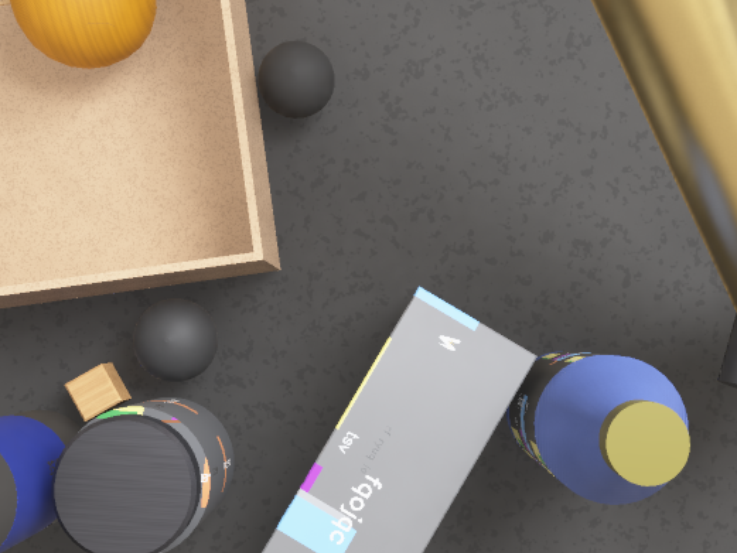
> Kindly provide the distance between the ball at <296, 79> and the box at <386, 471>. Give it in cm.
Approximately 20.1 cm.
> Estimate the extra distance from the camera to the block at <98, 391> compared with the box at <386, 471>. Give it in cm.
Approximately 7.7 cm.
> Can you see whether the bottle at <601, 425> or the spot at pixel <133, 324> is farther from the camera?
The spot at pixel <133, 324>.
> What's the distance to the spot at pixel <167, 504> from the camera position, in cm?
Approximately 44.8 cm.
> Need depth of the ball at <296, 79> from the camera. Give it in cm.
Approximately 51.8 cm.
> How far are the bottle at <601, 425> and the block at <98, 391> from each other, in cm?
Approximately 27.0 cm.
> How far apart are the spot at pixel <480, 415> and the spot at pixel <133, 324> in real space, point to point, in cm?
Approximately 20.4 cm.
